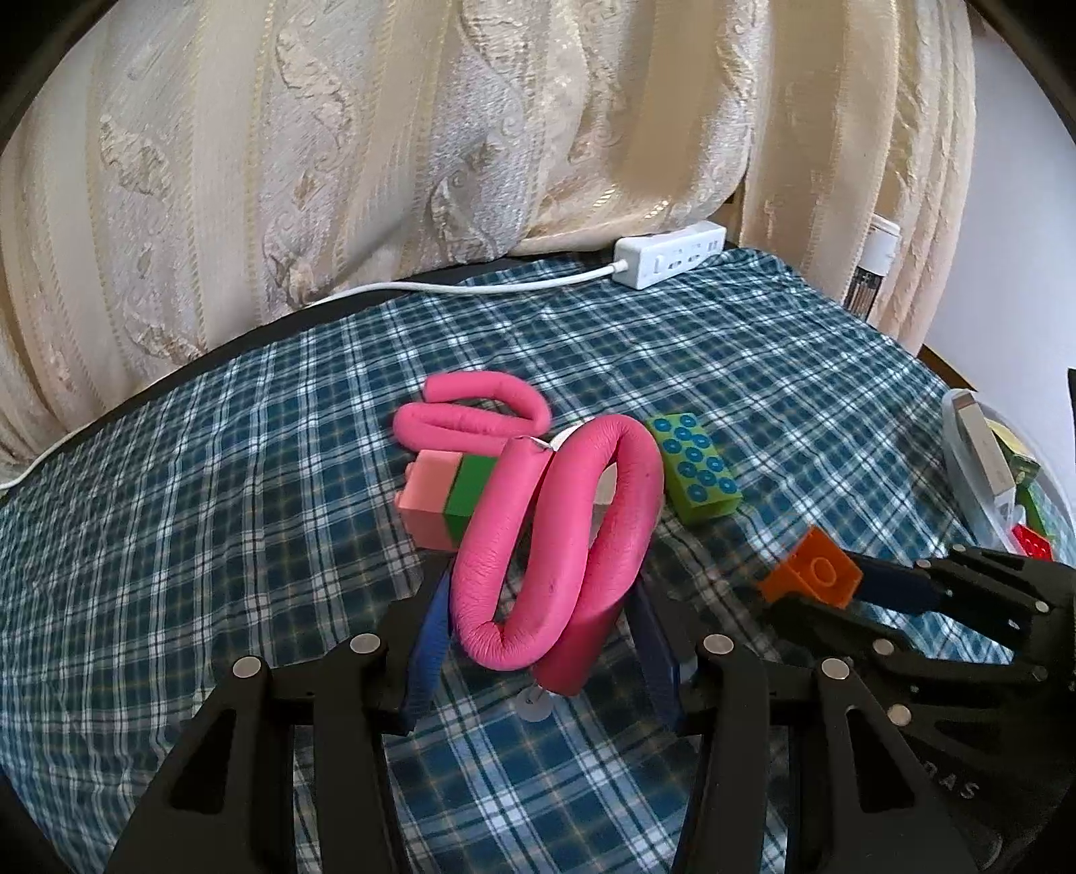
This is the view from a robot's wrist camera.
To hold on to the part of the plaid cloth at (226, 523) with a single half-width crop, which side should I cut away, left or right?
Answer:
Right.
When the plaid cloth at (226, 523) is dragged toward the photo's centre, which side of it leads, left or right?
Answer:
Right.
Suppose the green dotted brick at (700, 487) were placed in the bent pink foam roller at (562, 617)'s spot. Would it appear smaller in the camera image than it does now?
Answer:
No.
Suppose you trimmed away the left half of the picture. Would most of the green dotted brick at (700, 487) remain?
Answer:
Yes.
